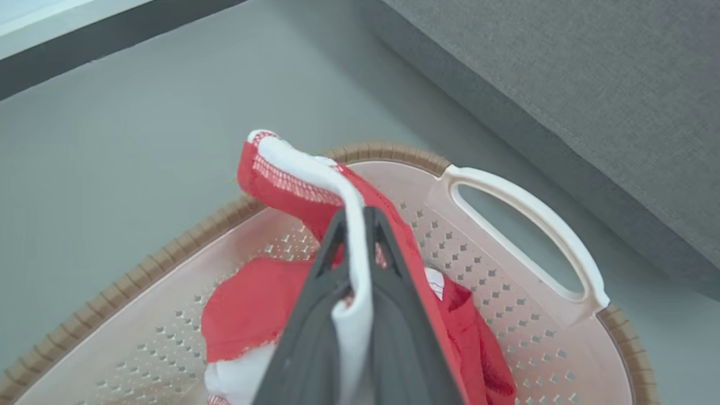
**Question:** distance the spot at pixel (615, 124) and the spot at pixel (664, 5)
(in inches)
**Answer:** ~3.3 in

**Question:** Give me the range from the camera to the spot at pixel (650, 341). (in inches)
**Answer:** Roughly 14.2 in.

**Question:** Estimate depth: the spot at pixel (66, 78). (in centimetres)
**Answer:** The spot at pixel (66, 78) sits about 39.7 cm away.

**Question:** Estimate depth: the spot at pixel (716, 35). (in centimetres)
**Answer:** 20.9 cm from the camera.

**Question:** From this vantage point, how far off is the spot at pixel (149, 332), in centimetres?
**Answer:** The camera is 20.6 cm from the spot at pixel (149, 332).

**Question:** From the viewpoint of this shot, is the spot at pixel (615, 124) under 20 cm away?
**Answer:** no

